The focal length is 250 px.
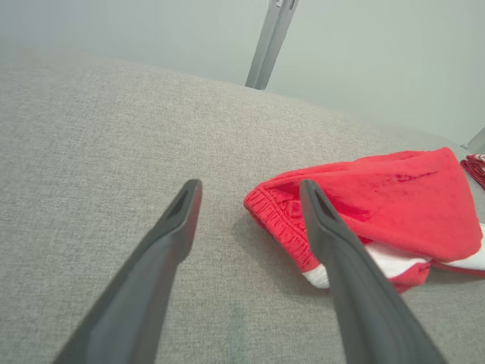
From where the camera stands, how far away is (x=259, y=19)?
620 mm

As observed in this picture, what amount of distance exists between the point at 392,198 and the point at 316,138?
6.17 inches

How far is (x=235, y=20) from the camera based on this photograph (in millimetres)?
615

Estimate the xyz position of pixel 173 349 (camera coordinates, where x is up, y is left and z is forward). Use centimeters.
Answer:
(-9.7, 4.0, 14.3)

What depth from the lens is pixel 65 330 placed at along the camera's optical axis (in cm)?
13.3

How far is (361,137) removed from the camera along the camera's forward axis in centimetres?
39.4

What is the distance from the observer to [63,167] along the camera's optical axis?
19.5cm

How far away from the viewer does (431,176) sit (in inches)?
9.03

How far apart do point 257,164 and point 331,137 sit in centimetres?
15.5

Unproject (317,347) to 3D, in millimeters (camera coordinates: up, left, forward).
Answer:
(-111, -51, 166)

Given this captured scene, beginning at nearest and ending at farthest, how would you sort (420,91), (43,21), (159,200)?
1. (159,200)
2. (43,21)
3. (420,91)

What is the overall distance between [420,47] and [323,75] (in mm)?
313

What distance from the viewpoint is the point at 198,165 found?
238 mm

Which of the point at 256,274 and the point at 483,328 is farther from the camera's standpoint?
the point at 483,328

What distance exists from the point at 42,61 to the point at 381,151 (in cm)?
48.5

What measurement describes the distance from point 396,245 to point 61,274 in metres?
0.227

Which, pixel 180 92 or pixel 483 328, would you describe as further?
pixel 180 92

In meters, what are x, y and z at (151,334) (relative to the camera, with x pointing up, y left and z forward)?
(-0.040, 0.024, 0.065)

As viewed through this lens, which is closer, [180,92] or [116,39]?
[180,92]

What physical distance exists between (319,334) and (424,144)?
47.7cm

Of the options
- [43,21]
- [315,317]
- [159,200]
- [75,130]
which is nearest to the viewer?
[315,317]

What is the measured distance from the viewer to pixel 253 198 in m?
0.180

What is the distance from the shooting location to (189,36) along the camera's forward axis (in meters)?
0.627
